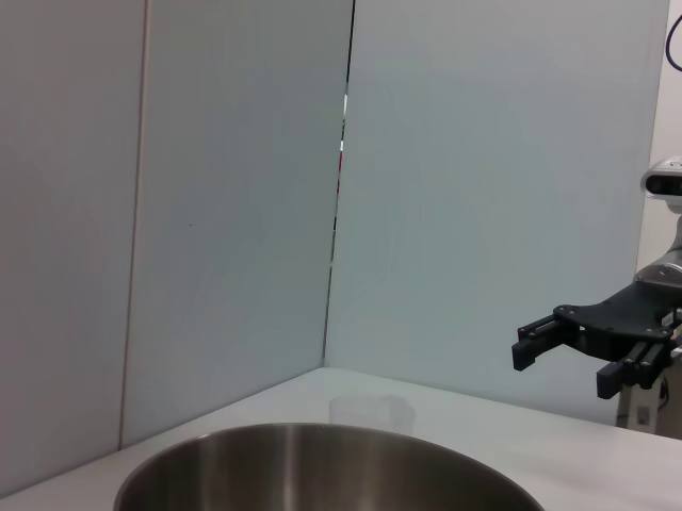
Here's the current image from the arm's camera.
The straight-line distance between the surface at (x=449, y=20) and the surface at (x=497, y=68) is 9.4cm.
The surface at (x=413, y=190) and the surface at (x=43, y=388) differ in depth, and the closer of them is the surface at (x=43, y=388).
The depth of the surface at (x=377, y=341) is 92.1cm.
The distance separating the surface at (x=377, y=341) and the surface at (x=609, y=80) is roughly 44.8cm.
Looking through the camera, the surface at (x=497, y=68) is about 84.5cm away.
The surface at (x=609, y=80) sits 79.2cm from the camera.
